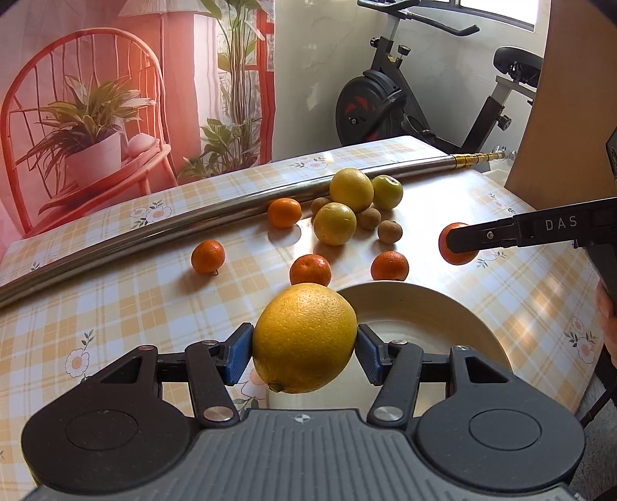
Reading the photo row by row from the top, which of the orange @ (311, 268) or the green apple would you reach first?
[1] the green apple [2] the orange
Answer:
1
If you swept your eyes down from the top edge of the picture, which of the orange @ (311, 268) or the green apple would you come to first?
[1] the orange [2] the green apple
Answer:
2
